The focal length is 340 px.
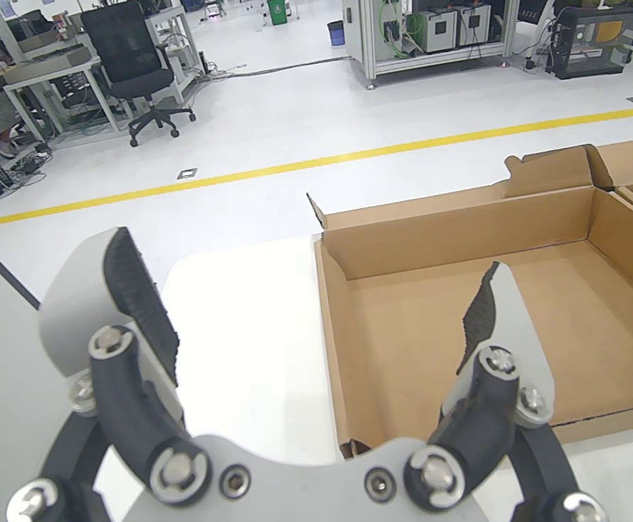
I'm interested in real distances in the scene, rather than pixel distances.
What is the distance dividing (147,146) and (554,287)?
308.4cm

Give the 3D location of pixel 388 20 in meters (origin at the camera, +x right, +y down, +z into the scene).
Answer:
(0.590, -1.952, 2.648)

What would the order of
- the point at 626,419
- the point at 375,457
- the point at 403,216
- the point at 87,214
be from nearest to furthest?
the point at 375,457 → the point at 626,419 → the point at 403,216 → the point at 87,214

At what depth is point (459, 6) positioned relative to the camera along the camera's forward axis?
2618 millimetres

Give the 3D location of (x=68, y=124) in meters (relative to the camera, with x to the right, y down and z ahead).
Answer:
(-2.755, -1.514, 3.542)

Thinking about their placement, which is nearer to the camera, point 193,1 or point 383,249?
point 383,249

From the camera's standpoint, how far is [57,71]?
9.078ft

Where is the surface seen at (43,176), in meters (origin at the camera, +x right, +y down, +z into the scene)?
(-2.297, -0.707, 2.692)

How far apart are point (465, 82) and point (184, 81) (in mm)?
2705

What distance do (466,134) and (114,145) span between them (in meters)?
2.858

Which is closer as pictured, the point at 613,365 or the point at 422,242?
the point at 613,365

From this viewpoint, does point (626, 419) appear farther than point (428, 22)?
No

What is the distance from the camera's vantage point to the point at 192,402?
13.29 inches

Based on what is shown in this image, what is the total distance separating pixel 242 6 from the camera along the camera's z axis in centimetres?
567.7

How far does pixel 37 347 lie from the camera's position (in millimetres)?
506

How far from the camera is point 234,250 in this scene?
495 millimetres

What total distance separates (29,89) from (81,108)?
0.518 meters

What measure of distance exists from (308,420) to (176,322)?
0.205m

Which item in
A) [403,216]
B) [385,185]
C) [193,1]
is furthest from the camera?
[193,1]

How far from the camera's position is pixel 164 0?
3445 millimetres

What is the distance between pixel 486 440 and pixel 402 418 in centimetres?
23.5

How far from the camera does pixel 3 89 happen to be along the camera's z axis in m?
2.809

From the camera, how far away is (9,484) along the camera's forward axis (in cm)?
39.2
